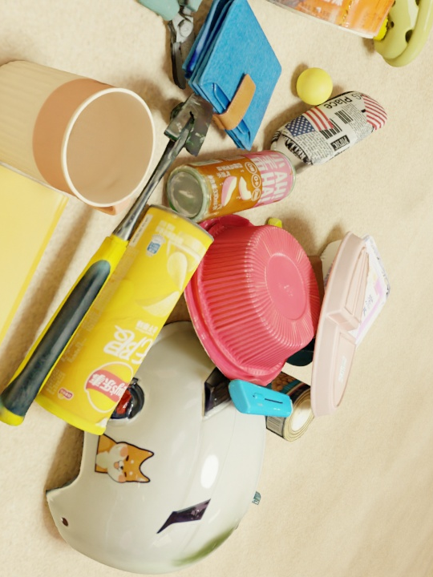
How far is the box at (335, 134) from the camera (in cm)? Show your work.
Edges: (284, 155), (375, 100)
Actual span ≈ 12.2 cm
Span in pixels = √((375 − 284)² + (155 − 100)²) = 106 px
Focal length ≈ 740 px
Depth = focal length × actual span ÷ span in pixels = 740 × 12.2 ÷ 106 = 85.2 cm
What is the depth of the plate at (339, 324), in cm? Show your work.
Edges: (355, 234), (323, 416)
Actual span ≈ 22.4 cm
Span in pixels = √((355 − 323)² + (416 − 234)²) = 185 px
Depth = focal length × actual span ÷ span in pixels = 740 × 22.4 ÷ 185 = 89.6 cm
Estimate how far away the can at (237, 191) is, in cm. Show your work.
Edges: (165, 200), (294, 168)
Actual span ≈ 13.5 cm
Span in pixels = √((294 − 165)² + (200 − 168)²) = 133 px
Depth = focal length × actual span ÷ span in pixels = 740 × 13.5 ÷ 133 = 75.1 cm
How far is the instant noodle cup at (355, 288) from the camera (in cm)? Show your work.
Edges: (355, 235), (355, 344)
Actual span ≈ 15.7 cm
Span in pixels = 344 − 235 = 109 px
Depth = focal length × actual span ÷ span in pixels = 740 × 15.7 ÷ 109 = 106.6 cm
